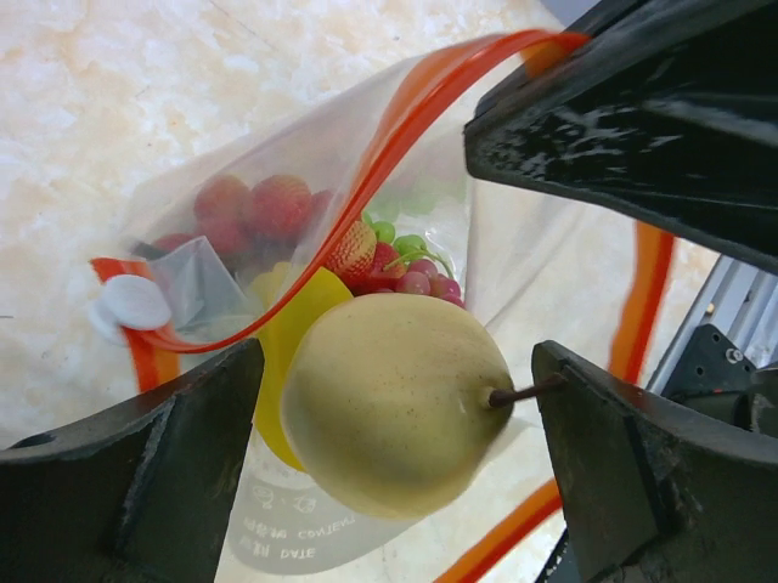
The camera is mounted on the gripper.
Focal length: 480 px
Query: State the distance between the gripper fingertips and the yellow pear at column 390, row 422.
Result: I estimate 1.2 in.
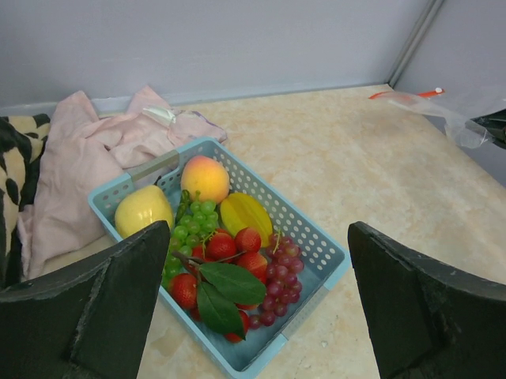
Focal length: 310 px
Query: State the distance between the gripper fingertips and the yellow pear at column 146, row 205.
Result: I estimate 11.7 in.
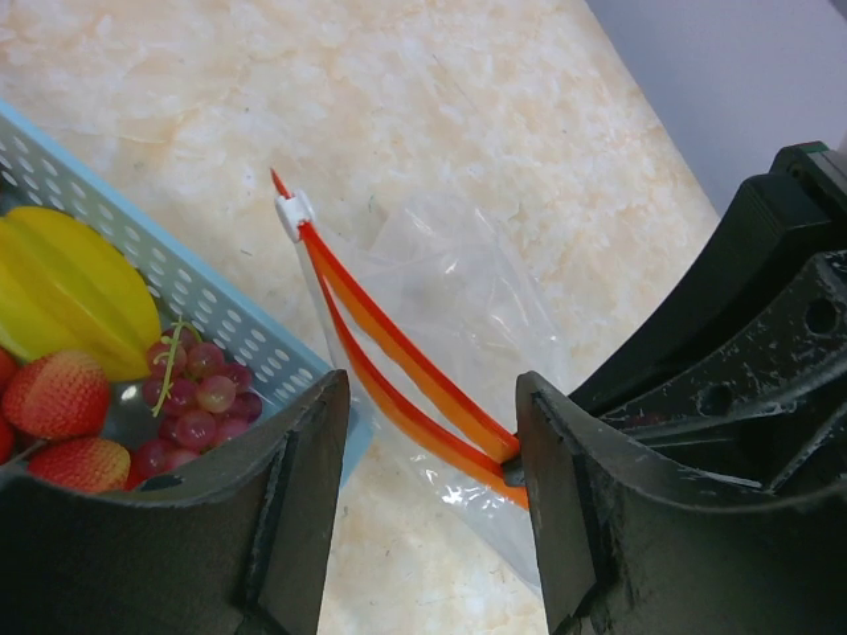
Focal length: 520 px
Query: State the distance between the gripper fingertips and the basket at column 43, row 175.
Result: I estimate 8.7 in.
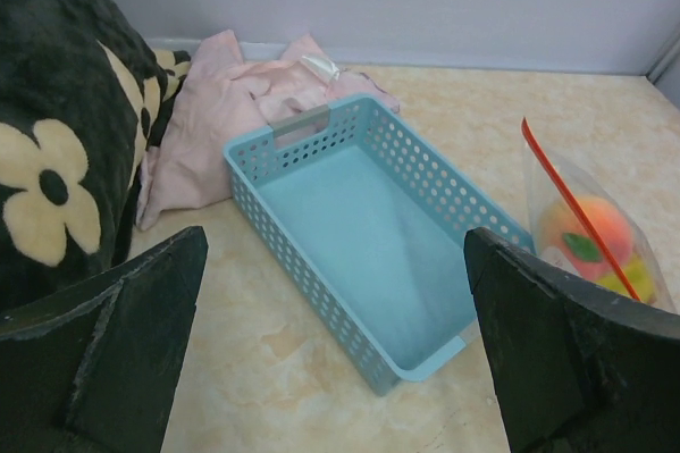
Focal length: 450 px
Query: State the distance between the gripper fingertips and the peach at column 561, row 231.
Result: I estimate 11.5 in.
